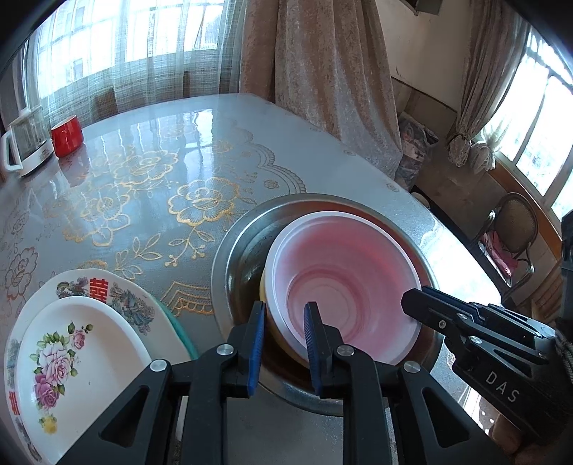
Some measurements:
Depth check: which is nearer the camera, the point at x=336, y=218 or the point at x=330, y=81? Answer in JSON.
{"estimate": "point at x=336, y=218"}

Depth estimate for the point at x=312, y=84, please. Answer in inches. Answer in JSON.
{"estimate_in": 27.2}

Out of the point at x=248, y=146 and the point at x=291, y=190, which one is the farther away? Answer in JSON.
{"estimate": "point at x=248, y=146"}

